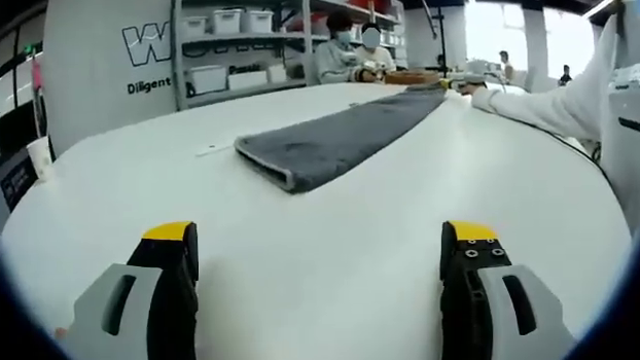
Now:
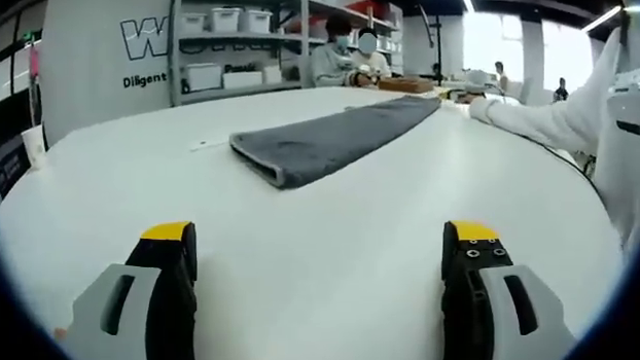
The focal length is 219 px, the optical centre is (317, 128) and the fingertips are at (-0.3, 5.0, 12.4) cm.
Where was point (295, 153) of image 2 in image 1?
[304, 156]
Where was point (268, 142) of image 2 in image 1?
[273, 144]
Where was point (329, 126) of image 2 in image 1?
[334, 124]
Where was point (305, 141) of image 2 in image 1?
[310, 141]
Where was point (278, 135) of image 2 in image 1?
[283, 136]
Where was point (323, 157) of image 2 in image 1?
[333, 158]
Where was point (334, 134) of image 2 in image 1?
[341, 132]
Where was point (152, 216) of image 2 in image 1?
[155, 220]
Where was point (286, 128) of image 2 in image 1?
[291, 128]
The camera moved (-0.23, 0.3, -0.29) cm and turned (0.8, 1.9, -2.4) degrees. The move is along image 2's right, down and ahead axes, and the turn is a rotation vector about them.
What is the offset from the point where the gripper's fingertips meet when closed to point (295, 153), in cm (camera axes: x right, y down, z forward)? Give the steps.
In image 1: (304, 156)
Lens distortion: small
With the camera's turn undone = (304, 156) rotated by (-0.8, -1.9, 2.4) degrees = (295, 158)
Parallax in y = 158 − 153 = 5 px, too small to triangulate
Depth ≈ 26.3 cm
Right of the camera = (x − centre x) × depth / focal length = (295 − 317) × 26.3 / 219 = -2.6 cm
Down from the camera = (y − centre y) × depth / focal length = (153 − 128) × 26.3 / 219 = 3.0 cm
From the fingertips = (right, down, depth) − fingertips = (-2.6, 3.0, 26.3) − (-0.3, 5.0, 12.4) = (-2.3, -2.0, 13.9) cm
If I closed now, would that point be between the fingertips? no
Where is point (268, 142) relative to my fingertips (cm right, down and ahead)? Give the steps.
In image 1: (273, 144)
Lens distortion: small
With the camera's turn undone = (273, 144) rotated by (-0.8, -1.9, 2.4) degrees = (265, 145)
Parallax in x = 265 − 268 = -3 px, too small to triangulate
Depth ≈ 29.9 cm
Right of the camera ≈ -7.0 cm
Down from the camera ≈ 1.9 cm
From the fingertips = (right, down, depth) − fingertips = (-7.0, 1.9, 29.9) − (-0.3, 5.0, 12.4) = (-6.7, -3.1, 17.5) cm
If I closed now, would that point be between the fingertips? no
